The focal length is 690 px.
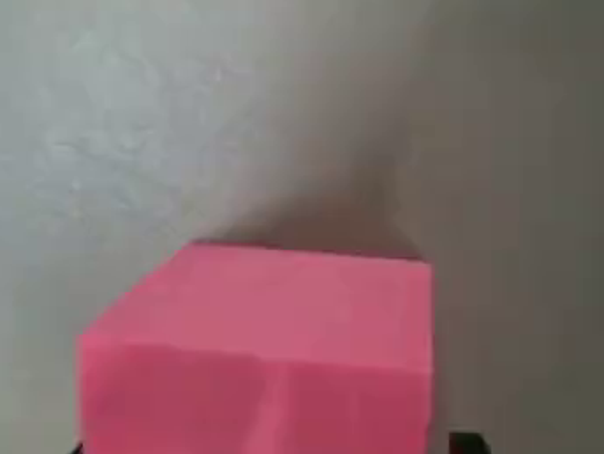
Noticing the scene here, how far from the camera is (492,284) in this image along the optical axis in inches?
6.32

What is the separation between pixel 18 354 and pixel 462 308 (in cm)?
12.0

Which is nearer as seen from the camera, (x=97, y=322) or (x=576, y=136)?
(x=97, y=322)

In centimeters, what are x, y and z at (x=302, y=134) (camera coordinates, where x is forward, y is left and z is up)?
(16.0, 0.0, 2.2)

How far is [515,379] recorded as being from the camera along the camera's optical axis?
16.5 cm

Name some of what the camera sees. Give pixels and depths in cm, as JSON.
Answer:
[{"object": "red foam block", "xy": [263, 435], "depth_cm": 10.7}]

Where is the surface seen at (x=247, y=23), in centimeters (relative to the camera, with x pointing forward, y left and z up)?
(15.6, 1.2, 4.6)

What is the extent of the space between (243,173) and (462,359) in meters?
0.070

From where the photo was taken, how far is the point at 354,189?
161 millimetres

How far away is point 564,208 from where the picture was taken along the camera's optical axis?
0.153 metres

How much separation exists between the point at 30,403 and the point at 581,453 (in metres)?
0.148

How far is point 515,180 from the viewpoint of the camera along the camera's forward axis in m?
0.154

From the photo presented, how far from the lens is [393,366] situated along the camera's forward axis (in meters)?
0.102

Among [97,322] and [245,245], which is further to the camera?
[245,245]

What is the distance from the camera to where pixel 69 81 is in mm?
167

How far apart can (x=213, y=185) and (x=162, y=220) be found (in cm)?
1.6

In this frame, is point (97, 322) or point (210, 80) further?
point (210, 80)

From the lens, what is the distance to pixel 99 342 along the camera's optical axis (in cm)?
10.8
